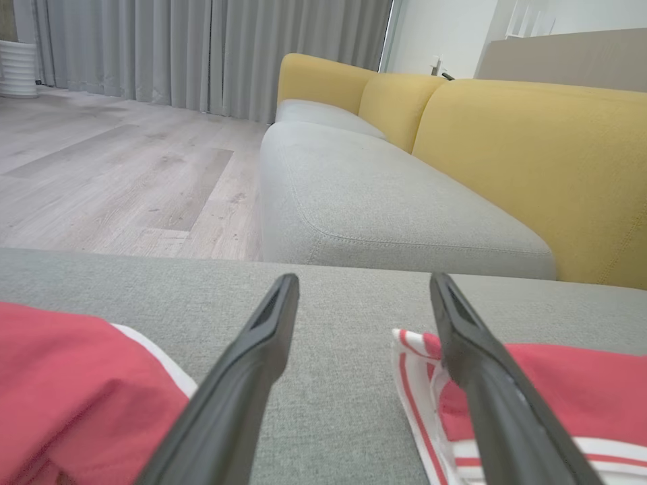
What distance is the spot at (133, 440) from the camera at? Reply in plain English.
It's roughly 12 cm from the lens.
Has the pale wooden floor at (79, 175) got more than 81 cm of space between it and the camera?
Yep.
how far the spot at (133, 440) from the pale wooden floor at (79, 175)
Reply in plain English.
About 161 cm, straight-line.
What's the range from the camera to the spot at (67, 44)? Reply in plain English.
Looks like 297 cm.
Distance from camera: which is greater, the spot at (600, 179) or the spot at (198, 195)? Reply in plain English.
It's the spot at (198, 195).
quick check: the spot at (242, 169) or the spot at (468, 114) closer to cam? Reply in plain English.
It's the spot at (468, 114).
